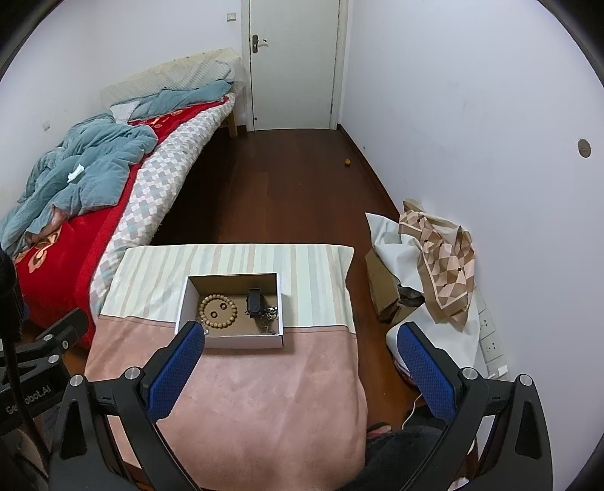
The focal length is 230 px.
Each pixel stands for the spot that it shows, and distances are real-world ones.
The segment joining the spot at pixel (385, 311) and the spot at pixel (284, 127) has a length of 80.7 inches.
Between the spot at pixel (385, 311) and the spot at pixel (398, 114), the one closer to the camera is the spot at pixel (385, 311).
With the spot at pixel (426, 237) set to zero depth, the spot at pixel (284, 127) sits at 50.4 inches.
Of the spot at pixel (305, 423) and the spot at pixel (370, 399), the one with the larger depth is the spot at pixel (370, 399).
The distance from the camera to the spot at pixel (227, 393) is 13.0 inches.
